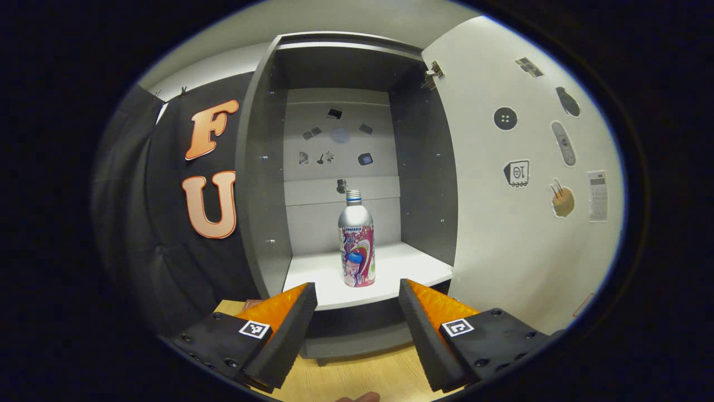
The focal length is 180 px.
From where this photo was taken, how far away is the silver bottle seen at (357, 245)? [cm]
30.0 cm
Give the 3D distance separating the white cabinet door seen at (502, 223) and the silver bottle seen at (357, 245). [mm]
244 mm
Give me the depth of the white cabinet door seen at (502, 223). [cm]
21.2 cm
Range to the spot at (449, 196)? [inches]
13.9 in
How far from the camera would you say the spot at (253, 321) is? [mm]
68 mm
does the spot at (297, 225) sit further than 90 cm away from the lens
no
